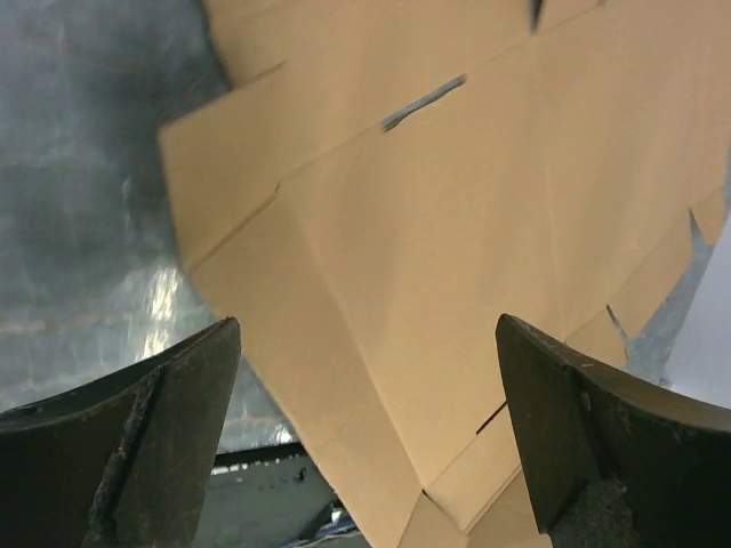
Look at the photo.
From the viewpoint of this photo, pixel 420,270 is 27 cm away.
When pixel 512,193 and pixel 106,363 are compared by camera distance, the farther is pixel 512,193.
Pixel 167,218 has a depth from the camera of 17 cm.
The segment joining pixel 420,270 and pixel 187,72 has a length of 16 cm.
From where the picture was taken, pixel 58,470 is about 6 cm away.
A straight line from pixel 58,470 to pixel 254,170 would be 14 cm long.
Between pixel 254,170 and pixel 187,72, the more distant from the lens is pixel 254,170.
